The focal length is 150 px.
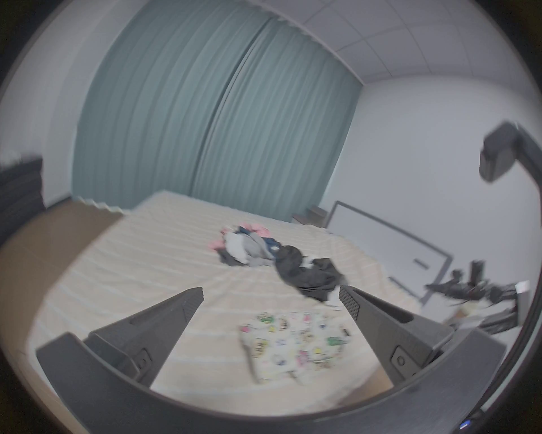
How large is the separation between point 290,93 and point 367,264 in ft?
6.396

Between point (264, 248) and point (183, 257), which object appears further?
point (264, 248)

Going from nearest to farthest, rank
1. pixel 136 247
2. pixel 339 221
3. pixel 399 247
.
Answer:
1. pixel 136 247
2. pixel 399 247
3. pixel 339 221

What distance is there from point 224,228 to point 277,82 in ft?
5.585

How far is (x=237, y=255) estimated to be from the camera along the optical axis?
2.079ft

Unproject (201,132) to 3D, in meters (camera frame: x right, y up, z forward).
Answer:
(-0.706, 0.851, 1.281)

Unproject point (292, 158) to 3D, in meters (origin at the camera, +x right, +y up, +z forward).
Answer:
(0.276, 0.729, 1.758)

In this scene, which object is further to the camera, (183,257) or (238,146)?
(238,146)

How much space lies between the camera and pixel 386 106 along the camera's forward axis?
1.291 metres

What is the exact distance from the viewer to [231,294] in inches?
18.54

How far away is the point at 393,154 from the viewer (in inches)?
48.72

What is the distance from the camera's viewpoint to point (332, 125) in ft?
5.755

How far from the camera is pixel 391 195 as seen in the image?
4.059 ft

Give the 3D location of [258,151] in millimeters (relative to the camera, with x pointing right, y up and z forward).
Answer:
(-141, 744, 1575)

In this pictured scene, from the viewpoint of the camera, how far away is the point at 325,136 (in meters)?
1.793

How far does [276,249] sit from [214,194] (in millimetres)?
1088

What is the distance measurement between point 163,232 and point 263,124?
1463mm

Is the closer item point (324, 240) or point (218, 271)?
point (218, 271)

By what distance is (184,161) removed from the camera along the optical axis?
1338 mm

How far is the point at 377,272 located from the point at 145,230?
1.528 m

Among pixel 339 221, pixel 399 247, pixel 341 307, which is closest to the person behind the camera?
pixel 341 307

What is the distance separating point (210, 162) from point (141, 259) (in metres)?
1.251

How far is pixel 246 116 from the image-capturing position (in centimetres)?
136.8
